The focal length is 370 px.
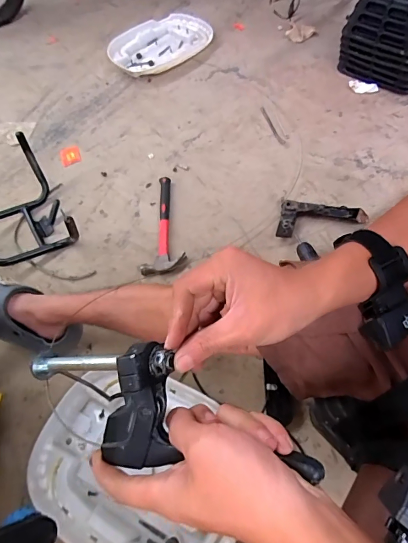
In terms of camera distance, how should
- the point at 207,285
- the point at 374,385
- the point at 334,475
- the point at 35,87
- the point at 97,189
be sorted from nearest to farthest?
the point at 207,285, the point at 374,385, the point at 334,475, the point at 97,189, the point at 35,87

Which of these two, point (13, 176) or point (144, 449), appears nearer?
point (144, 449)

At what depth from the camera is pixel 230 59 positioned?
3.787 ft

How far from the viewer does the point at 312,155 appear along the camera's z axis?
3.032 ft

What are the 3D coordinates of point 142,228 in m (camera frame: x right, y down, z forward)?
(-0.140, -0.113, 0.893)

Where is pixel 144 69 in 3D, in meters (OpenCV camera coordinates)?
(-0.186, -0.671, 1.167)

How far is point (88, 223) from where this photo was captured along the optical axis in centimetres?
93.9

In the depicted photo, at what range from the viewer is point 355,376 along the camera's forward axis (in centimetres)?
41.9

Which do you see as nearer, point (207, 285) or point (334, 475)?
point (207, 285)

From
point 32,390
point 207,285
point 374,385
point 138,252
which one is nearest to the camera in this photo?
point 207,285

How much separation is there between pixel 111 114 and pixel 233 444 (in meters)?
1.100

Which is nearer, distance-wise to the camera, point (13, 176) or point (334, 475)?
point (334, 475)

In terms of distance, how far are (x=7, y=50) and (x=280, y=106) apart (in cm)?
105.5

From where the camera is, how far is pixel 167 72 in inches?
45.74

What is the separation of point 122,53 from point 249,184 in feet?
2.238

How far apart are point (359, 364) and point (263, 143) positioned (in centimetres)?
72.8

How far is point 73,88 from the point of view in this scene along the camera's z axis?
117.9cm

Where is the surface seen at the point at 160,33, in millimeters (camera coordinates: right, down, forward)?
(-146, -858, 1256)

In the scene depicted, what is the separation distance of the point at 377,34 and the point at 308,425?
98.2 cm

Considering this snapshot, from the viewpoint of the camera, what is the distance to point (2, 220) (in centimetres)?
94.5

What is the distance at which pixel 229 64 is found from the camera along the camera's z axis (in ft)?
3.759

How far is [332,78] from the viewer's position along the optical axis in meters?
1.052

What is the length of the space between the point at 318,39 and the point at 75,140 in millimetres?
860
